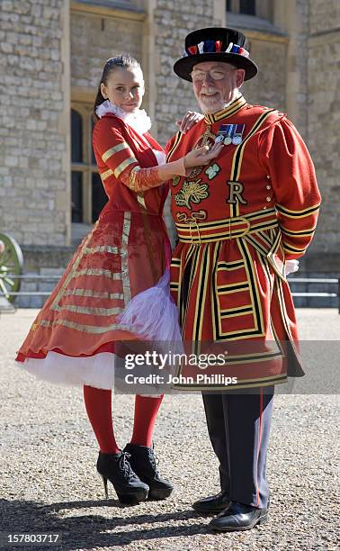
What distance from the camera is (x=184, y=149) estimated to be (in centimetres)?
622

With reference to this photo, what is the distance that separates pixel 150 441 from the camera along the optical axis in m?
6.48

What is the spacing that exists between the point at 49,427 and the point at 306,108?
24.9 meters

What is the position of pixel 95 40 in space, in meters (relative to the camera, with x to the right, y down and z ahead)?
(-1.10, -3.49, 28.33)

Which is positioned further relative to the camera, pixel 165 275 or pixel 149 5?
pixel 149 5

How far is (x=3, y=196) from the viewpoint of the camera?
26.1 meters

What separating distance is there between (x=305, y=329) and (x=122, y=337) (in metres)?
12.9

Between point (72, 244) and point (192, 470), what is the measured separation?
68.7 feet

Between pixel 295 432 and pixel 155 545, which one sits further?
pixel 295 432

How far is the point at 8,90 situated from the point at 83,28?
7.77 feet

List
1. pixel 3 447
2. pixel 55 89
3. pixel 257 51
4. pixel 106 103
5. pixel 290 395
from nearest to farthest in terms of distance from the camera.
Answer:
1. pixel 106 103
2. pixel 3 447
3. pixel 290 395
4. pixel 55 89
5. pixel 257 51

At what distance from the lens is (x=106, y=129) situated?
639cm

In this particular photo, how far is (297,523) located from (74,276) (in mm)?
1170

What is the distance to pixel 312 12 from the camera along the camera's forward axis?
33219mm

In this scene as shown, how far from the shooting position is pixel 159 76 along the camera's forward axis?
29.1 meters

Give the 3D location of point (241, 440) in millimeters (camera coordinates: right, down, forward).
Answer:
(212, 490, 5676)

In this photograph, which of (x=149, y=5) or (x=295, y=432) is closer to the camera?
(x=295, y=432)

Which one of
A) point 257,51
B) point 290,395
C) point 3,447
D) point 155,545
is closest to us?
point 155,545

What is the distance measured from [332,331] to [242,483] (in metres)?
12.9

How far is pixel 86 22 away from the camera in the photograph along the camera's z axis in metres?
28.2

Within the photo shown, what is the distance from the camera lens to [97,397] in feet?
20.4

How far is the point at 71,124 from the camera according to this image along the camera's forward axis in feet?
95.9

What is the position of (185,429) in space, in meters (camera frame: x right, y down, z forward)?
(0.07, 0.71, 8.77)
